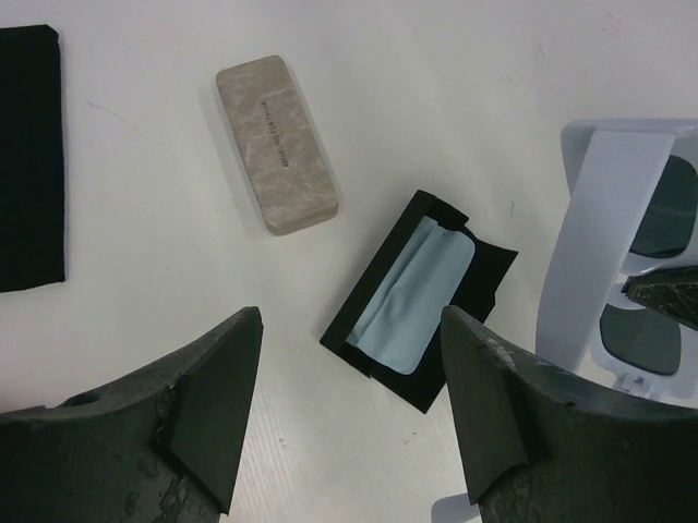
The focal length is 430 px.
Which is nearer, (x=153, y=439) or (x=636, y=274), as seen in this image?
(x=153, y=439)

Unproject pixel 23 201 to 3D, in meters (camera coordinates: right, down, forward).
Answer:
(-0.298, -0.053, 0.377)

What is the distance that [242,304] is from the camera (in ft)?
1.234

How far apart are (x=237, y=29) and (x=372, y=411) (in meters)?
0.396

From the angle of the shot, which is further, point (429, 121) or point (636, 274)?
point (429, 121)

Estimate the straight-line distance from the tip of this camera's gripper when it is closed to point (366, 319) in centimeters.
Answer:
22.4

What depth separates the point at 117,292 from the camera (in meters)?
0.374

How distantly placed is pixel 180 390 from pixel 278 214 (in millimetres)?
288

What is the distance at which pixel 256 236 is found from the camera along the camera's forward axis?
0.389 m

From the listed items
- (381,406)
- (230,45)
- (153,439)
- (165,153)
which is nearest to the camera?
(153,439)

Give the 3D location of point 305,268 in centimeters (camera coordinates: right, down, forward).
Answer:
(-4.5, 0.7, 38.4)

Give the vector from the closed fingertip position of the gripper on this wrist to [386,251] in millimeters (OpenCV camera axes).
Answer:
(29, -27, 217)

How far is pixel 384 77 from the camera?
0.426 metres

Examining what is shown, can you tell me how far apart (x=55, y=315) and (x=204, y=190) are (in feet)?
0.555

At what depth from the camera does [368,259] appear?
15.28 inches

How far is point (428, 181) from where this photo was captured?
0.405m

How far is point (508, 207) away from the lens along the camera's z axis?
15.86 inches

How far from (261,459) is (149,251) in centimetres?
20.7

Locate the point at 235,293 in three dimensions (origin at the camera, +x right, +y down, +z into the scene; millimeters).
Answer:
(-107, 29, 378)

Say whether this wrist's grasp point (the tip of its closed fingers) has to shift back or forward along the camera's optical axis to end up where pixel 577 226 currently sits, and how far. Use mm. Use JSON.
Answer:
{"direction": "back", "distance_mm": 24}

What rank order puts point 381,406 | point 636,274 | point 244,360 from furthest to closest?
1. point 381,406
2. point 636,274
3. point 244,360

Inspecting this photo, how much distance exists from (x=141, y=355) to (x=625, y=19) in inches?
23.21

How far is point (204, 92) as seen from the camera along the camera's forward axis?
0.417 metres

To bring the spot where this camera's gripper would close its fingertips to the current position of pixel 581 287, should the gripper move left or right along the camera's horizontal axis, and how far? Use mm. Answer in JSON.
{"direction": "right", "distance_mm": 68}

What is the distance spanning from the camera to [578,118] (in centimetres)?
42.4

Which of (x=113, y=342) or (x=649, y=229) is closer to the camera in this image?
(x=649, y=229)

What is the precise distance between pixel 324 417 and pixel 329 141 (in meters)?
0.254
